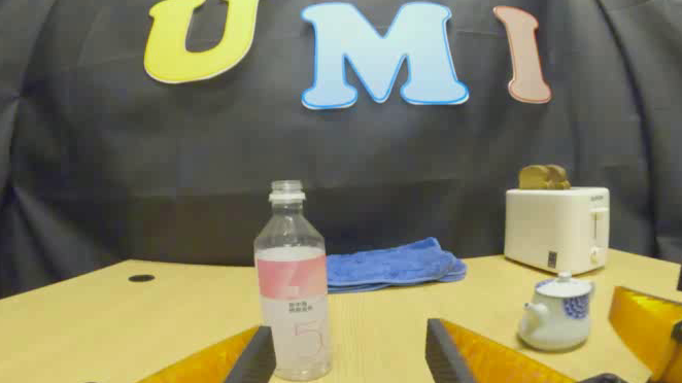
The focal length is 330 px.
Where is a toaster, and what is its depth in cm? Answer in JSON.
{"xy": [557, 228], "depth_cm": 51.7}
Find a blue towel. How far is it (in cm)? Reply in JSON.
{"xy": [393, 266], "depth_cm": 63.6}
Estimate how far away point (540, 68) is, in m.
0.753
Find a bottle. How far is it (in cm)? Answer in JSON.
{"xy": [293, 283], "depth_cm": 27.4}
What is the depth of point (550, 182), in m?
0.579
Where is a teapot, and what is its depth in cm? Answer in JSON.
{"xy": [555, 312], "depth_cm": 26.5}
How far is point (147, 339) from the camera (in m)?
0.342
